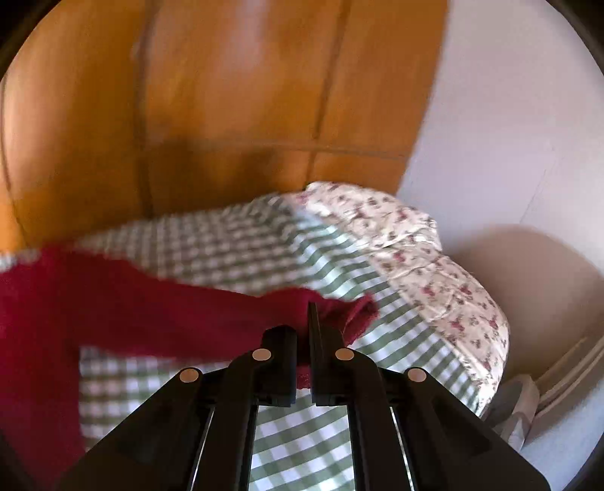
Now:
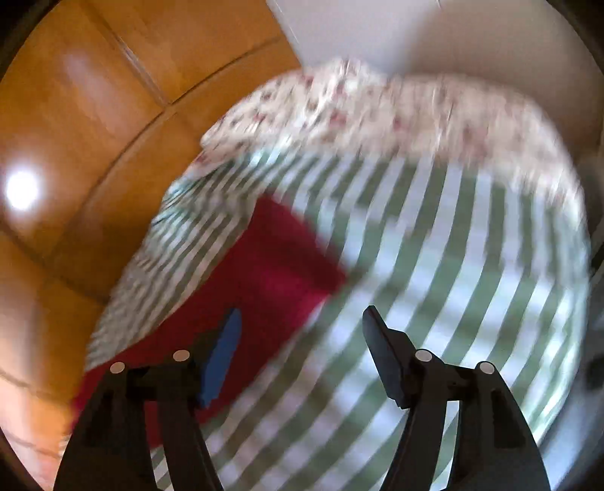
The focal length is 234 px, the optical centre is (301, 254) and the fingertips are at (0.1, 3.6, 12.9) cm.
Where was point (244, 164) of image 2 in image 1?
[331, 235]
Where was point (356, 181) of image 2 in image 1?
[390, 305]
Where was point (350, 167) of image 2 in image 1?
[391, 295]
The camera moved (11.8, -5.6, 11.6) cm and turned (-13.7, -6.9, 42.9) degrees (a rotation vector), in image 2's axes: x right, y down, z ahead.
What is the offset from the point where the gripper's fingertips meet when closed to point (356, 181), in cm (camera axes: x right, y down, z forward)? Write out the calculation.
Match in image 1: (390, 305)
Lens distortion: too large to triangulate
Depth ≈ 22.4 cm
Right of the camera ≈ 5.5 cm
Down from the camera ≈ -7.4 cm
Offset = (right, down, depth) - fingertips = (5.5, -7.4, 22.4) - (0.1, 3.6, 12.9) = (5.4, -11.0, 9.5) cm
Between the fingers? no
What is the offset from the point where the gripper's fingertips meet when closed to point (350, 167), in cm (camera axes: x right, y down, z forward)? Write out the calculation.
Match in image 1: (391, 295)
Lens distortion: too large to triangulate
Depth ≈ 23.8 cm
Right of the camera ≈ 5.2 cm
Down from the camera ≈ -9.4 cm
Offset = (right, down, depth) - fingertips = (5.2, -9.4, 23.8) - (0.1, 3.6, 12.9) = (5.1, -13.0, 10.9) cm
Between the fingers? no
